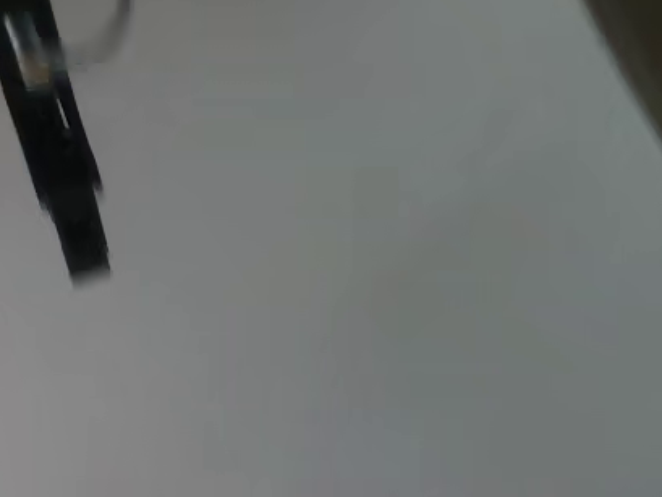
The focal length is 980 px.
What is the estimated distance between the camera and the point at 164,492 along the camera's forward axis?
438 millimetres

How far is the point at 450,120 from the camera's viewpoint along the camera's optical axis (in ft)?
1.51

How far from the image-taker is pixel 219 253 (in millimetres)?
455

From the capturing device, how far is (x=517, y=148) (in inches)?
18.20

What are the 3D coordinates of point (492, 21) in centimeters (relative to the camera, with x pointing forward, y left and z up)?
(46.4, -7.5, 10.5)

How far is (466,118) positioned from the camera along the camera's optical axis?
0.46 metres

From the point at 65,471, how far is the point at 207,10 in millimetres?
220

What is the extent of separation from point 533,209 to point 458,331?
0.07 m

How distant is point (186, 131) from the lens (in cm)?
45.2

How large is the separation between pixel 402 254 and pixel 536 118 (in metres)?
0.09

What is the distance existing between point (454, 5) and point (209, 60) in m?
0.12

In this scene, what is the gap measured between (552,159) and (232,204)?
0.15 metres

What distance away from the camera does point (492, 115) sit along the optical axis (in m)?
0.46

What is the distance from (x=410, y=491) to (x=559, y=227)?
0.455 feet

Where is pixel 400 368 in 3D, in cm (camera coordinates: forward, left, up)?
(45.3, -3.2, -5.5)

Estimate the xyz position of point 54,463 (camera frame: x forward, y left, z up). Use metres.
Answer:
(0.437, 0.124, -0.096)

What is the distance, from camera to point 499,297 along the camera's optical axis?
1.508ft

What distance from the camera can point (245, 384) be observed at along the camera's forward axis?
0.45 m
